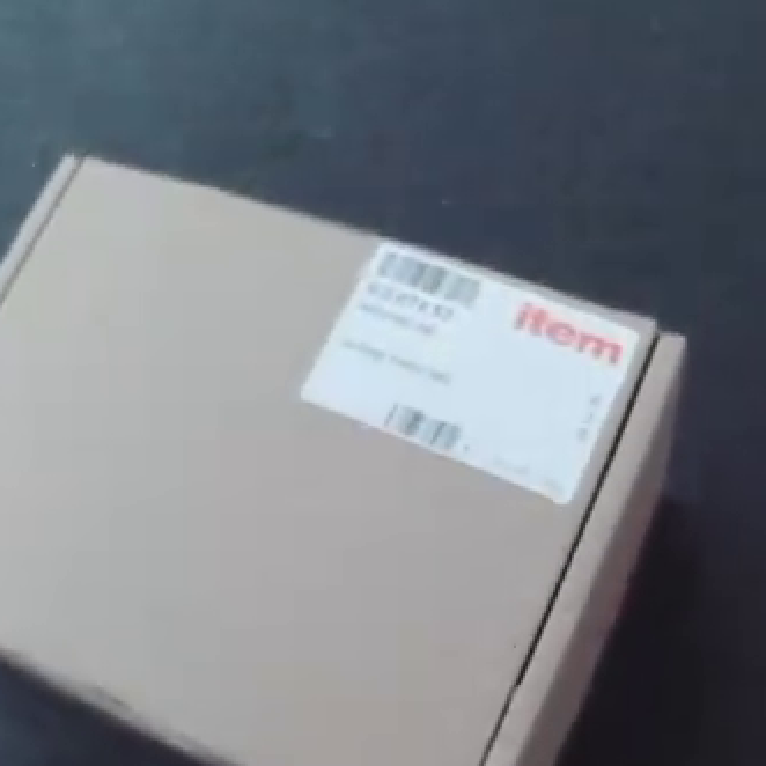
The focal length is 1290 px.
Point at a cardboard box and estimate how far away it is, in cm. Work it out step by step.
Position in the image: (207, 549)
Opposite edges: (167, 741), (395, 242)
Size in the image = √((395 − 167)² + (741 − 242)²) = 549 px
Real size ≈ 12.9 cm
Distance = focal length × real size ÷ size in the image = 1290 × 12.9 ÷ 549 = 30.3 cm
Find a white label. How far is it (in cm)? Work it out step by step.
Position in the image: (475, 376)
Opposite edges: (340, 310), (606, 418)
Size in the image = √((606 − 340)² + (418 − 310)²) = 287 px
Real size ≈ 6.8 cm
Distance = focal length × real size ÷ size in the image = 1290 × 6.8 ÷ 287 = 30.6 cm
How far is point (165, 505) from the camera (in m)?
0.292
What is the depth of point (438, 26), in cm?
44.1
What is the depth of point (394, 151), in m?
0.424
